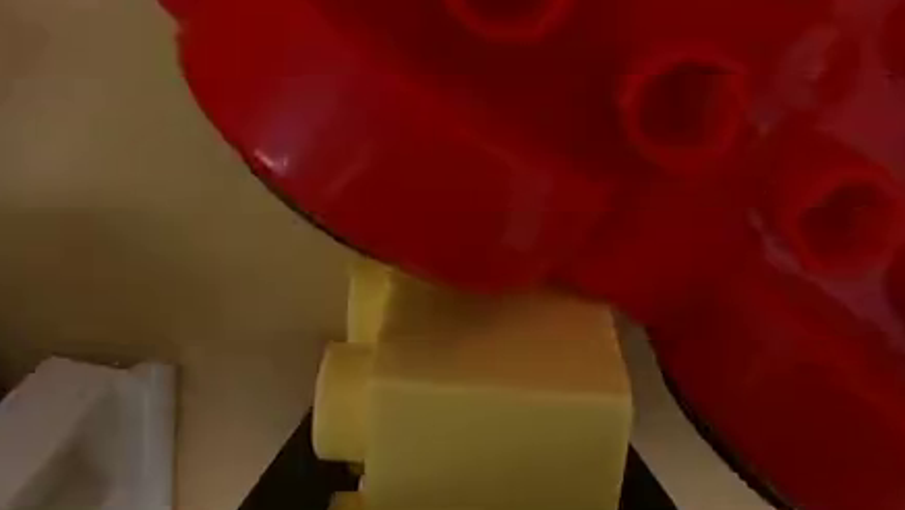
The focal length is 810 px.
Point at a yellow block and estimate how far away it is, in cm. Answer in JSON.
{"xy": [481, 409], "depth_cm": 5.9}
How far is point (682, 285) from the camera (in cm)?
6.0
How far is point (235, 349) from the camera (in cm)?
9.5
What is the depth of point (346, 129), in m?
0.050
